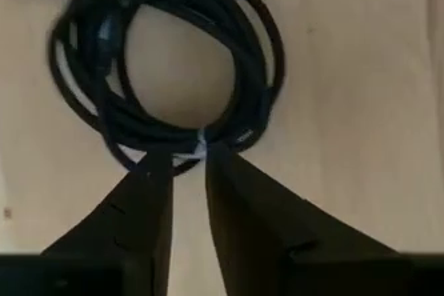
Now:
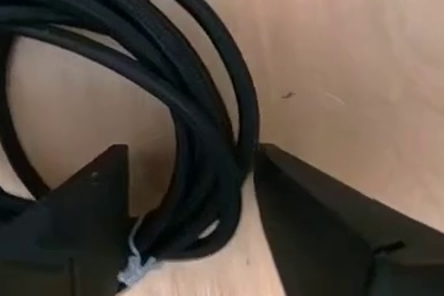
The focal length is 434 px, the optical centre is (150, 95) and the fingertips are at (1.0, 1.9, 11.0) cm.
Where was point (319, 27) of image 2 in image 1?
out of view
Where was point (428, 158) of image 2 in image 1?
[395, 68]
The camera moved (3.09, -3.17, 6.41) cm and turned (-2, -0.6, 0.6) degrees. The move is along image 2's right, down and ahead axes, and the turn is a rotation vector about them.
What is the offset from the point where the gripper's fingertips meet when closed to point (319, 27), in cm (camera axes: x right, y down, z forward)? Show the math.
Same point in image 1: out of view, so can't triangulate
Depth ≈ 9.9 cm
Right of the camera = (x − centre x) × depth ÷ focal length = (319 − 150) × 9.9 ÷ 434 = 3.9 cm
Down from the camera = (y − centre y) × depth ÷ focal length = (27 − 95) × 9.9 ÷ 434 = -1.6 cm
From the fingertips = (right, down, depth) − fingertips = (3.9, -1.6, 9.9) − (1.0, 1.9, 11.0) = (2.9, -3.5, -1.1) cm
Would closing now pinch that exact spot? no
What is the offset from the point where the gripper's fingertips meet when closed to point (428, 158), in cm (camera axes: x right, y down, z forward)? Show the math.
Same point in image 1: (395, 68)
Lens distortion: small
Without the rotation = (395, 68) rotated by (2, 0.6, -0.6) degrees = (401, 50)
Parallax in y = 50 − 158 = -108 px
Pixels from centre = 50 − 95 = -45 px
Depth = (focal length × move down − pixels from centre × move ahead) ÷ parallax = (434 × (-3.17) − (-45) × 6.41) ÷ (-108) = (-1375.78 − (-288.45)) ÷ (-108) = -1087.33 ÷ (-108) = 10.1 cm
Right of the camera = (x − centre x) × depth ÷ focal length = (428 − 150) × 10.1 ÷ 434 = 6.5 cm
Down from the camera = (y − centre y) × depth ÷ focal length = (158 − 95) × 10.1 ÷ 434 = 1.5 cm
From the fingertips = (right, down, depth) − fingertips = (6.5, 1.5, 10.1) − (1.0, 1.9, 11.0) = (5.5, -0.4, -0.9) cm
Would closing now pinch that exact spot? no
